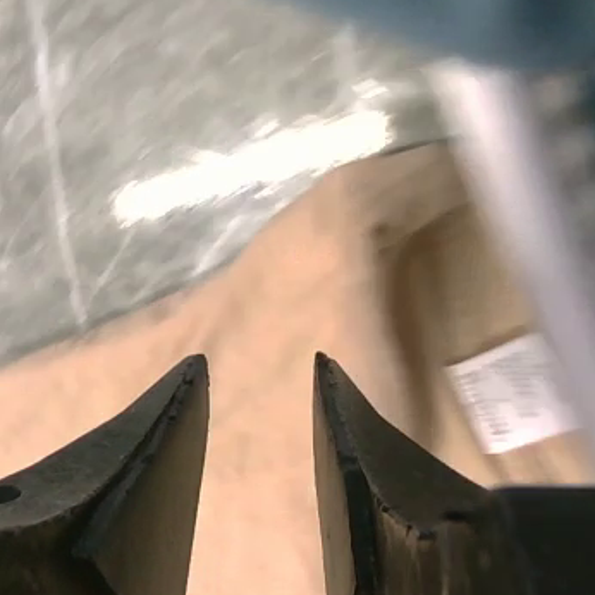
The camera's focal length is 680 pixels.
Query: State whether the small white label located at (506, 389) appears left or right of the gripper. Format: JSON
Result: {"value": "right"}
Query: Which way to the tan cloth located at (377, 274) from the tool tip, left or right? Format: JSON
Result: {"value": "right"}
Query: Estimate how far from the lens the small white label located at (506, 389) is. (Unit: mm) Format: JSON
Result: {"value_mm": 209}
